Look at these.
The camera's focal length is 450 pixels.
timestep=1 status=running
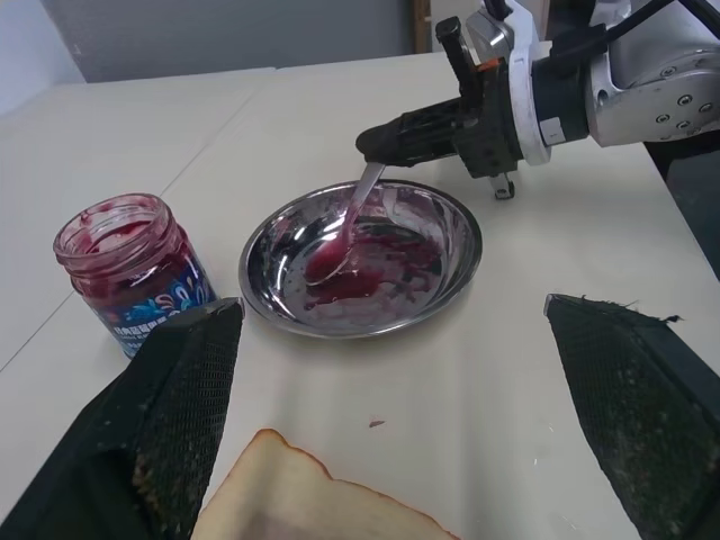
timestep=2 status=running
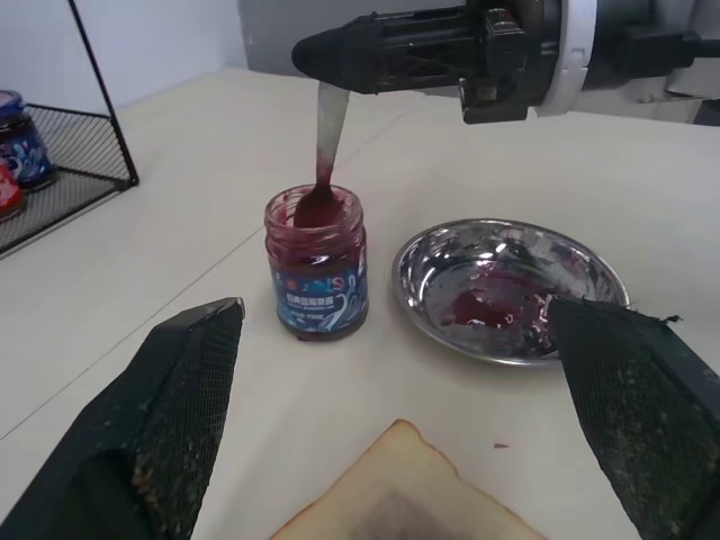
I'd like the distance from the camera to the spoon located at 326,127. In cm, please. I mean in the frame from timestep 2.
22.1
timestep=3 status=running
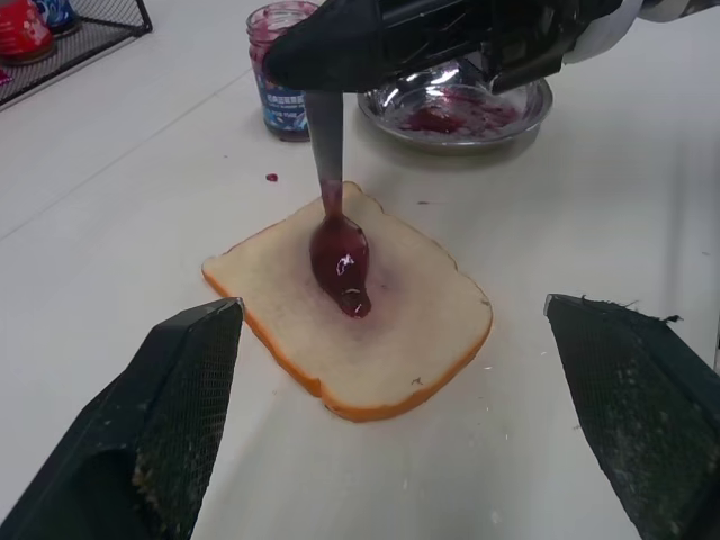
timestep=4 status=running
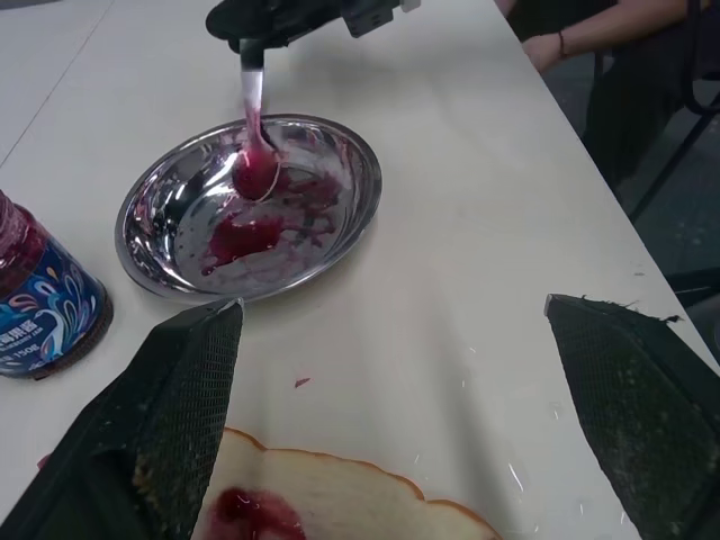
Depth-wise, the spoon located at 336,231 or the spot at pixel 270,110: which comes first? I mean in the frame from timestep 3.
spoon located at 336,231
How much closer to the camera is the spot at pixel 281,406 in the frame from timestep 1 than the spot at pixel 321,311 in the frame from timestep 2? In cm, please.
3.7
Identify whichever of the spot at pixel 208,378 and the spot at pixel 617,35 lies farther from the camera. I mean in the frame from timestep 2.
spot at pixel 617,35
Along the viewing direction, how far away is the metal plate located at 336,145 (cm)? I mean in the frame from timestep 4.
24.8
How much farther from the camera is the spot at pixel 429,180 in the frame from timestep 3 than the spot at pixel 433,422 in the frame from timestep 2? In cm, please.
7.2
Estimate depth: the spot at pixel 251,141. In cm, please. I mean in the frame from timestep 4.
26.1
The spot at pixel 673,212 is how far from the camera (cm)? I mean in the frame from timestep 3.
26.4
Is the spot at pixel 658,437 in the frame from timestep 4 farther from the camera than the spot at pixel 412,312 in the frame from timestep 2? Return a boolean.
false
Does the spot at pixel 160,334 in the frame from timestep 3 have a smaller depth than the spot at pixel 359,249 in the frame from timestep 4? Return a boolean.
true
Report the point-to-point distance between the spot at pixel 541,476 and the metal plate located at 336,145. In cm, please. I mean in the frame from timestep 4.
18.6
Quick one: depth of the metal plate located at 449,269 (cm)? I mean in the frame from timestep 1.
25.2
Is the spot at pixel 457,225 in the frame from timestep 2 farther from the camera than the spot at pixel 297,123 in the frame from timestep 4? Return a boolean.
true
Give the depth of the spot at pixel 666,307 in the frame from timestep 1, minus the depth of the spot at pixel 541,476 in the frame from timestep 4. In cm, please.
7.1
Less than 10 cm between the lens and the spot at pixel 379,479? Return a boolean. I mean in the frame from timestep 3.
false
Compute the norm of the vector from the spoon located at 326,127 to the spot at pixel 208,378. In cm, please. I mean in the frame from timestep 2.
17.1
